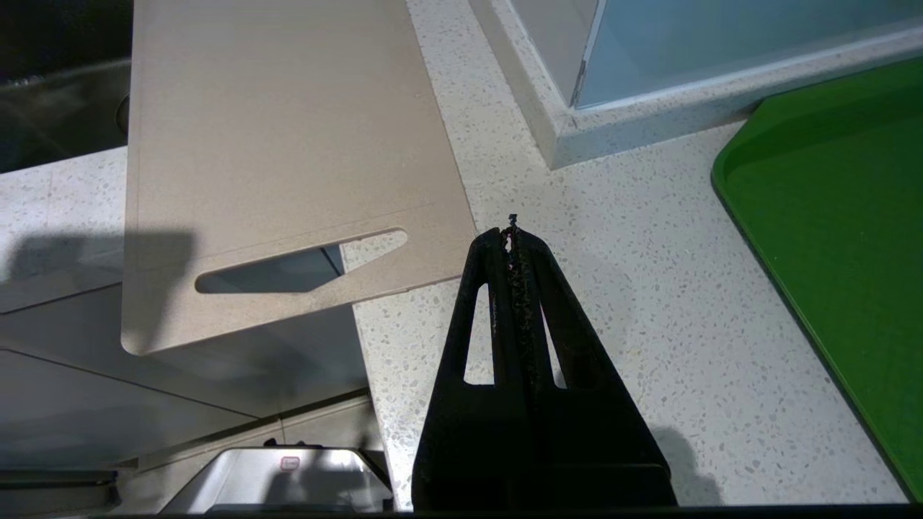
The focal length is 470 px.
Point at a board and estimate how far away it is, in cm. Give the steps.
Pixel: (288, 145)
Opposite edges: (127, 178), (460, 178)
Size in pixels = 460 - 127 = 333 px
Physical size ≈ 25.0 cm
Distance from the camera = focal length · physical size / size in pixels = 470 · 25.0 / 333 = 35.3 cm
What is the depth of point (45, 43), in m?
0.67
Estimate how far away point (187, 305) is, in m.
0.31
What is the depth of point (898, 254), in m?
0.32
